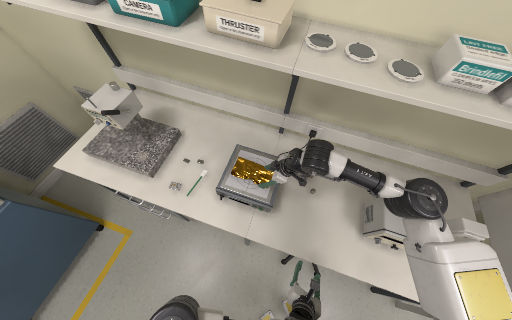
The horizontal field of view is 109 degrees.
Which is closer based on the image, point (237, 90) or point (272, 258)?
point (237, 90)

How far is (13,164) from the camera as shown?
4.931ft

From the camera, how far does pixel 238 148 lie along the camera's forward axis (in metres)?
1.02

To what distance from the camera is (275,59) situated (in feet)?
1.74

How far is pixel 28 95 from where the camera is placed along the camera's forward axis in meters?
1.48

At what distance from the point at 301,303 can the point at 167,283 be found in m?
1.41

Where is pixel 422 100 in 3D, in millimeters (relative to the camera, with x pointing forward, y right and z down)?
(475, 435, -155)

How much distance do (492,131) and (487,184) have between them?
38.5 cm

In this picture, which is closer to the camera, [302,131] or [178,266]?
[302,131]

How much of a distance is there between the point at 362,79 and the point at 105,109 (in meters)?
1.01

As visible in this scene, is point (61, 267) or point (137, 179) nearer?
point (137, 179)

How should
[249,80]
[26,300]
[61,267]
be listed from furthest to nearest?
[61,267] > [26,300] > [249,80]

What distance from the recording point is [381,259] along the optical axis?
0.87 metres

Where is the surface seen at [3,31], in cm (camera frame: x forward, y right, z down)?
(127.1, -176.5, -89.8)

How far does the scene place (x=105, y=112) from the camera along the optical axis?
75.4 cm

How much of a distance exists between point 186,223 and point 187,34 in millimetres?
1578

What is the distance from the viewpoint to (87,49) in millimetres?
1165

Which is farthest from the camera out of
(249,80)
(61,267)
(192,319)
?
(61,267)

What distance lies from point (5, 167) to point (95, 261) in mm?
1038

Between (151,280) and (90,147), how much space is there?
1162 millimetres

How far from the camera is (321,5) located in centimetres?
61.4

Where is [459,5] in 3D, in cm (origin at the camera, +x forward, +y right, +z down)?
(51.7, 57.8, -43.9)

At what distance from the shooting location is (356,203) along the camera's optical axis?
99.5cm
